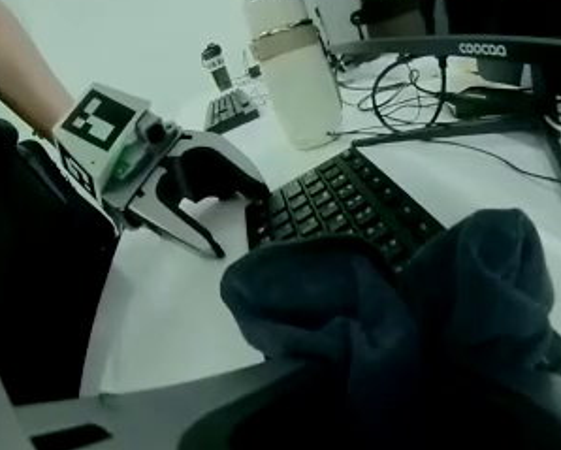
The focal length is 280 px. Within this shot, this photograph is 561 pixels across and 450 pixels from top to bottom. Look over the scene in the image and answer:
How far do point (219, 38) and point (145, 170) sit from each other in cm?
151.7

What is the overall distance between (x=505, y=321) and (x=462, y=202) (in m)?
0.136

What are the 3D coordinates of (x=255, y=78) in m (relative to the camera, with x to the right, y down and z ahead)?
(-0.136, -0.623, 1.169)

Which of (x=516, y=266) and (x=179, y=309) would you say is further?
(x=179, y=309)

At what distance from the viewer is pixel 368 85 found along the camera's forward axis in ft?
1.702

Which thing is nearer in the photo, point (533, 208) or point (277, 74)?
point (533, 208)

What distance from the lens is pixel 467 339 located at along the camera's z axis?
80 millimetres

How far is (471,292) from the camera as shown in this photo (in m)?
0.081

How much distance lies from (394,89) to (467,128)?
0.870 ft

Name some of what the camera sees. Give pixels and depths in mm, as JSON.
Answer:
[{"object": "keys", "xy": [326, 198], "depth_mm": 225}, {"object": "pale bottle", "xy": [290, 66], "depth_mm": 313}, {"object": "bunched dark cloth", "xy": [409, 287], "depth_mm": 97}]

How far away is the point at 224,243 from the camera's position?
11.30 inches

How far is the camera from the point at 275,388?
0.228ft

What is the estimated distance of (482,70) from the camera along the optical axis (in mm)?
309

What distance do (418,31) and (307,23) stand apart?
14.6cm

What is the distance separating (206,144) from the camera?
0.301m

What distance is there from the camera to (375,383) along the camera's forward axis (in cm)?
8.4

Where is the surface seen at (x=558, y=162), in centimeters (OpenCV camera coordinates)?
(20.2, -4.6, 14.0)

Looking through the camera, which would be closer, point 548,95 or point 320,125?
point 548,95
